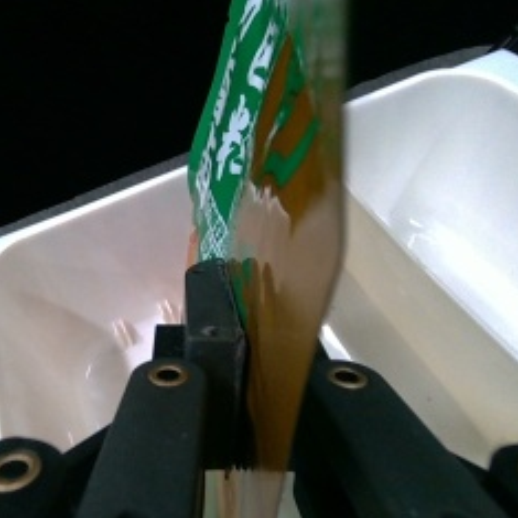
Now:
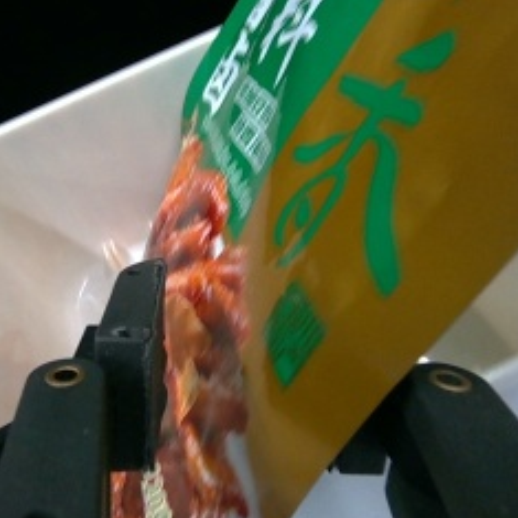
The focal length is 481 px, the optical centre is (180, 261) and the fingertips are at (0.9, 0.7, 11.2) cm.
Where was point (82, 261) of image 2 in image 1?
[92, 337]
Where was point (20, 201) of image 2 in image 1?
[43, 289]
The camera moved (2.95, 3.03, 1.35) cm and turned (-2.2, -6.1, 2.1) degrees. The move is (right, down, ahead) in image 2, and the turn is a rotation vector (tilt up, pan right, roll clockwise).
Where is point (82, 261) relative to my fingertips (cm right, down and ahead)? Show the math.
Same point in image 1: (92, 337)
Lens distortion: small
With the camera's turn undone = (92, 337) rotated by (2.2, 6.1, -2.1) degrees = (147, 319)
Parallax in x = 147 - 82 = 65 px
Pixels from centre = 147 - 180 = -33 px
Depth = (focal length · move right - pixels from centre · move ahead) / parallax = (481 · 2.95 - (-33) · 1.35) / 65 = (1418.95 - (-44.55)) / 65 = 1463.5 / 65 = 22.5 cm
Right of the camera = (x - centre x) · depth / focal length = (82 - 180) · 22.5 / 481 = -4.6 cm
Down from the camera = (y - centre y) · depth / focal length = (261 - 261) · 22.5 / 481 = 0.0 cm
From the fingertips = (right, down, depth) - fingertips = (-4.6, 0.0, 22.5) - (0.9, 0.7, 11.2) = (-5.5, -0.7, 11.3) cm
Between the fingers? no
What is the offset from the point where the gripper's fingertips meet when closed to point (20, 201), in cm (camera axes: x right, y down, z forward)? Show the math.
Same point in image 1: (43, 289)
Lens distortion: small
With the camera's turn undone = (43, 289) rotated by (2.2, 6.1, -2.1) degrees = (98, 274)
Parallax in x = 98 - 20 = 78 px
Pixels from centre = 98 - 180 = -82 px
Depth = (focal length · move right - pixels from centre · move ahead) / parallax = (481 · 2.95 - (-82) · 1.35) / 78 = (1418.95 - (-110.7)) / 78 = 1529.65 / 78 = 19.6 cm
Right of the camera = (x - centre x) · depth / focal length = (20 - 180) · 19.6 / 481 = -6.5 cm
Down from the camera = (y - centre y) · depth / focal length = (201 - 261) · 19.6 / 481 = -2.4 cm
From the fingertips = (right, down, depth) - fingertips = (-6.5, -2.4, 19.6) - (0.9, 0.7, 11.2) = (-7.4, -3.1, 8.4) cm
Between the fingers? no
